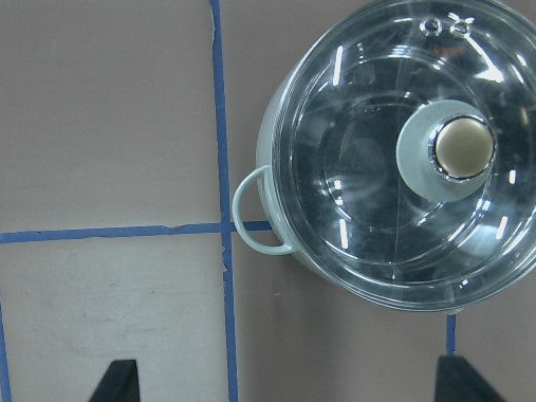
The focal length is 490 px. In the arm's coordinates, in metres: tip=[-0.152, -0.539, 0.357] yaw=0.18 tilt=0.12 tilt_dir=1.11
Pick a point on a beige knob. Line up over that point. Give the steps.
Beige knob: at (464, 143)
Spot straight below the gripper: (245, 253)
Error right in the picture: about 0.135 m
Error up in the picture: about 0.088 m
Picture right, in the arm's axes = (cos(yaw), sin(yaw)) = (cos(0.18), sin(0.18)) = (0.984, 0.179)
Picture up, in the arm's axes = (-sin(yaw), cos(yaw)) = (-0.179, 0.984)
Move = error right * picture right + error up * picture up = 0.135 * (0.984, 0.179) + 0.088 * (-0.179, 0.984) = (0.117, 0.111) m
Target = tip + move = (-0.152, -0.539) + (0.117, 0.111) = (-0.035, -0.428) m
Distance to move = sqrt(0.117^2 + 0.111^2) = 0.161 m
Already lined up (within 0.02 m)? 0.161 >= 0.02, so no
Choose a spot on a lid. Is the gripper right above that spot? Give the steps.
Lid: at (426, 168)
Spot straight below the gripper: (245, 253)
Error right in the picture: about 0.114 m
Error up in the picture: about 0.073 m
Picture right, in the arm's axes = (cos(yaw), sin(yaw)) = (cos(0.18), sin(0.18)) = (0.984, 0.179)
Picture up, in the arm's axes = (-sin(yaw), cos(yaw)) = (-0.179, 0.984)
Move = error right * picture right + error up * picture up = 0.114 * (0.984, 0.179) + 0.073 * (-0.179, 0.984) = (0.099, 0.092) m
Target = tip + move = (-0.152, -0.539) + (0.099, 0.092) = (-0.053, -0.447) m
Distance to move = sqrt(0.099^2 + 0.092^2) = 0.135 m
Lined up (within 0.02 m)? 0.135 >= 0.02, so no
